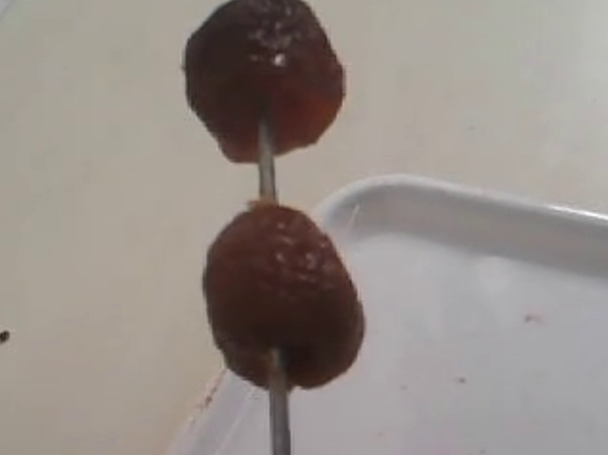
To pick up the dates at pixel (266,75), how wide is it across (centimeters)? Round it.
2 cm

How much distance separates the camera from the dates at pixel (266,75)?
a: 24 cm b: 13 cm c: 44 cm
b

